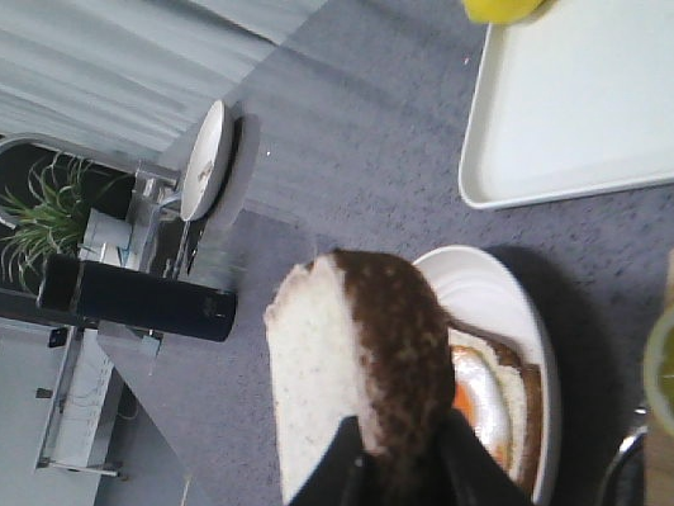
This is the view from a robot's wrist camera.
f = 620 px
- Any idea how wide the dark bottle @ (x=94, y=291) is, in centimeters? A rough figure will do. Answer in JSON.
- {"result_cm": 7}
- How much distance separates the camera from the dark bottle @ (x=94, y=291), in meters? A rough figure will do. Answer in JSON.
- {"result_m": 0.75}
